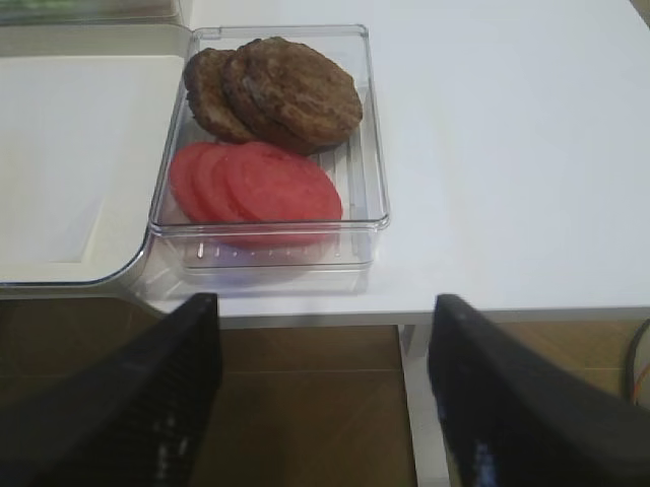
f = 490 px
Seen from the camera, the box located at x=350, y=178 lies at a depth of 35.5 cm.
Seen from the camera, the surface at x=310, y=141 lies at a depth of 33.0 cm.
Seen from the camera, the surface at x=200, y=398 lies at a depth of 10.4 cm.
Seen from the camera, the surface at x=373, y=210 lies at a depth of 32.4 cm.
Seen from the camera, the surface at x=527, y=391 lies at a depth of 7.4 cm.
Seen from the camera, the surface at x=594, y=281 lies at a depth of 31.3 cm.
